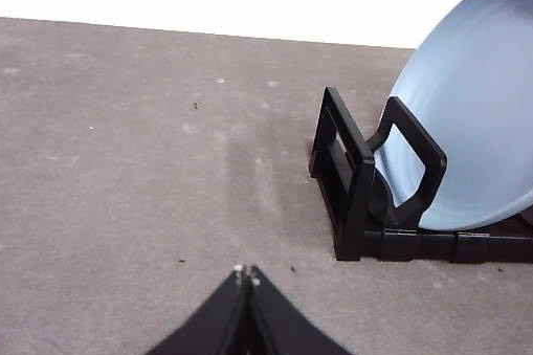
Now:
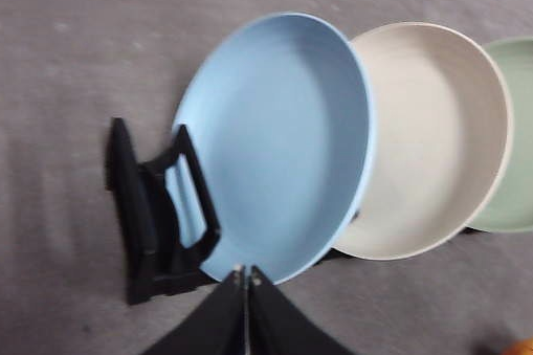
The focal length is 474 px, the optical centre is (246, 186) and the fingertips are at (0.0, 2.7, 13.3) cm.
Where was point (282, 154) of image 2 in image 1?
[512, 104]
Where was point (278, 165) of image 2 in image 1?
[507, 117]
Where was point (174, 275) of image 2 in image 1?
[387, 232]
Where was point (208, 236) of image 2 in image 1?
[430, 175]
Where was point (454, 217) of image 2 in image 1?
out of view
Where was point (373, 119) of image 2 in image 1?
out of view
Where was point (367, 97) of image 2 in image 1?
out of view
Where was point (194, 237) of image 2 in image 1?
[409, 194]
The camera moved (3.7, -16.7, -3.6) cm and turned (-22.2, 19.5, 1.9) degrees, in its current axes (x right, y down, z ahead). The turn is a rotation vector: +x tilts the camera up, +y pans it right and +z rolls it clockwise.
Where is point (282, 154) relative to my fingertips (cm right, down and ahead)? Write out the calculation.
In image 1: (512, 104)
Lens distortion: small
With the camera's turn undone = (512, 104) rotated by (22.2, -19.5, -1.9) degrees = (344, -93)
Shift in y = -93 - 154 = -247 px
Pixels from centre = -93 - 186 = -279 px
Depth = (focal length * move down - pixels from centre * move ahead) / shift = (474 * (-16.7) - (-279) * (-3.6)) / (-247) = (-7915.8 - 1004.4) / (-247) = -8920.2 / (-247) = 36.1 cm
Right of the camera = (x - centre x) * depth / focal length = (282 - 246) * 36.1 / 474 = 2.7 cm
Down from the camera = (y - centre y) * depth / focal length = (154 - 186) * 36.1 / 474 = -2.4 cm
From the fingertips = (right, down, depth) - fingertips = (2.7, -2.4, 36.1) - (0.0, 2.7, 13.3) = (2.7, -5.1, 22.8) cm
Between the fingers? no
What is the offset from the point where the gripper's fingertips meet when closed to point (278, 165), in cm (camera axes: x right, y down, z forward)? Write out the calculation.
In image 1: (507, 117)
Lens distortion: small
With the camera's turn undone = (507, 117) rotated by (22.2, -19.5, -1.9) degrees = (338, -78)
Shift in y = -78 - 165 = -243 px
Pixels from centre = -78 - 186 = -264 px
Depth = (focal length * move down - pixels from centre * move ahead) / shift = (474 * (-16.7) - (-264) * (-3.6)) / (-243) = (-7915.8 - 950.4) / (-243) = -8866.2 / (-243) = 36.5 cm
Right of the camera = (x - centre x) * depth / focal length = (278 - 246) * 36.5 / 474 = 2.5 cm
Down from the camera = (y - centre y) * depth / focal length = (165 - 186) * 36.5 / 474 = -1.6 cm
From the fingertips = (right, down, depth) - fingertips = (2.5, -1.6, 36.5) - (0.0, 2.7, 13.3) = (2.5, -4.3, 23.2) cm
Between the fingers? no
